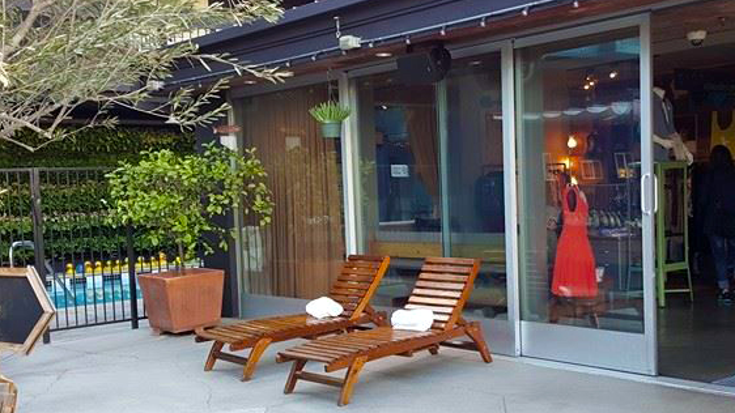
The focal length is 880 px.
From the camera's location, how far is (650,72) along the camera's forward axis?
5.64m

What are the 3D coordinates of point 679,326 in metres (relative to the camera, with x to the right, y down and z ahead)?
(2.80, 1.07, 7.66)

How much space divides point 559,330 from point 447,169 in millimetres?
1654

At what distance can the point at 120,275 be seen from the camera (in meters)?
10.5

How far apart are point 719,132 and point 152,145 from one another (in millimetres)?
8842

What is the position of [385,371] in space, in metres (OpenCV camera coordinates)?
(0.13, 1.20, 6.32)

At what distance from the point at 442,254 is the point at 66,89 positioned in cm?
389

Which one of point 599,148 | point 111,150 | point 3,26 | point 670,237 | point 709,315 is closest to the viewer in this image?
point 3,26

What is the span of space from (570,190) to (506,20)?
1.31 metres

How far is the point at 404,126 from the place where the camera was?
7.50 metres

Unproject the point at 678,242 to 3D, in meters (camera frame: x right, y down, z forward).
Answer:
(3.53, 0.41, 9.72)

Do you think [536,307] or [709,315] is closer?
[536,307]

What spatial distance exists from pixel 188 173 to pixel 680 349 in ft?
15.0

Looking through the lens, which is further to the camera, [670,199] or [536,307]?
[670,199]

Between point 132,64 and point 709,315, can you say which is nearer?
point 132,64

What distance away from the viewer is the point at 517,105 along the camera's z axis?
656 cm

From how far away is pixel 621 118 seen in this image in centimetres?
584

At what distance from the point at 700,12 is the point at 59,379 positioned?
538cm

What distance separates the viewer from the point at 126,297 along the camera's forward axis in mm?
11007

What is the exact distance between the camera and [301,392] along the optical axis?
575cm

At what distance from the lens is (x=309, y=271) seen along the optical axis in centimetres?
856

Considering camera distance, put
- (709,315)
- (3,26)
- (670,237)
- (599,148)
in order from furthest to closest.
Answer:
(670,237) > (709,315) > (599,148) > (3,26)

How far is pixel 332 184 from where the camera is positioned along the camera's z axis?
8204 millimetres
